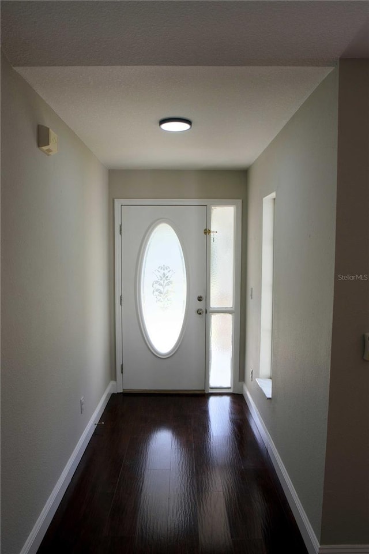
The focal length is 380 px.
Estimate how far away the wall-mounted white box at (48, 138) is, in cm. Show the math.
Opposite edges: (47, 126), (47, 154)
True span ≈ 14.2 cm
Span in the image = 154 - 126 = 28 px
Depth = focal length · true span / span in the image = 380 · 14.2 / 28 = 192.7 cm
